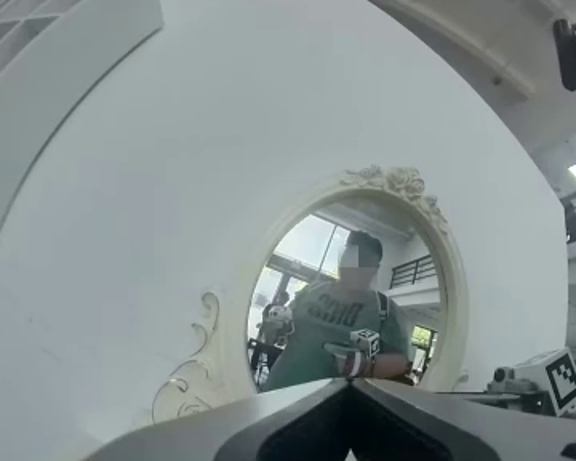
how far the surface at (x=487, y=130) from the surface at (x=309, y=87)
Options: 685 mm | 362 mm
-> 685 mm
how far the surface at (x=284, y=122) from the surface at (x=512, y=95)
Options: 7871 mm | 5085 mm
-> 5085 mm
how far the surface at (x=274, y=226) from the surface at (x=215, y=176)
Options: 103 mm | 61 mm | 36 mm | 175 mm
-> 175 mm
